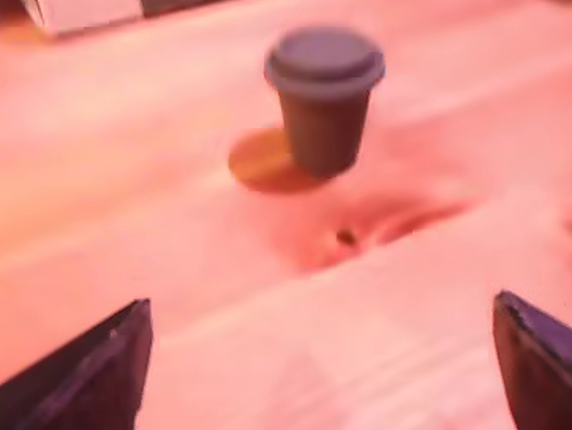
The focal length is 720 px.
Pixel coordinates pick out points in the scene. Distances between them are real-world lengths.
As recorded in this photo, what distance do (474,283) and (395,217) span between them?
31 mm

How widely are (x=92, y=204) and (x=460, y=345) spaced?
4.45 inches

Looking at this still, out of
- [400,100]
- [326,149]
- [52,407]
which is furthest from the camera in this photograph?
[400,100]

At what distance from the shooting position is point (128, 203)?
0.217 m

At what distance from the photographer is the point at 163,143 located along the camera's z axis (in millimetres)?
237

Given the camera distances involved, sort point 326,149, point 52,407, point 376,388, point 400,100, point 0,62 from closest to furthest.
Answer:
point 52,407 → point 376,388 → point 326,149 → point 400,100 → point 0,62

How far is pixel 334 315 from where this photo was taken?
184mm

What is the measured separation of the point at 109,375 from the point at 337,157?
0.120 meters

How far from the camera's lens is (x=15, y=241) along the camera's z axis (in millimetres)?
206

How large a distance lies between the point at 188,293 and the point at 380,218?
2.32 inches

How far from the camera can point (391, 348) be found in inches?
6.94

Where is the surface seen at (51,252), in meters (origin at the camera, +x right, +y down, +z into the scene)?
(-0.066, 0.010, 0.203)

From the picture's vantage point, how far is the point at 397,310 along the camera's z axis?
7.26 inches

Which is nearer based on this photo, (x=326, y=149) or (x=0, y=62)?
(x=326, y=149)

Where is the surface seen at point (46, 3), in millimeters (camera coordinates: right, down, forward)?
(-93, -82, 274)

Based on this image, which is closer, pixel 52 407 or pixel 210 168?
pixel 52 407

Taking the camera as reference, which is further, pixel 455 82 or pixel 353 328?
pixel 455 82

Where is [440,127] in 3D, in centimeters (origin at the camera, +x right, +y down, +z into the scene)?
(5.2, -3.0, 24.0)

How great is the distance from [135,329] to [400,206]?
0.108m

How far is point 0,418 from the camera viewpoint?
0.092 meters

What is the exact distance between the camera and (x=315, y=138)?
21.0 centimetres

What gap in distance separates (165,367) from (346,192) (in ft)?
0.253

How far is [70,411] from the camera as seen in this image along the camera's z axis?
0.102 m
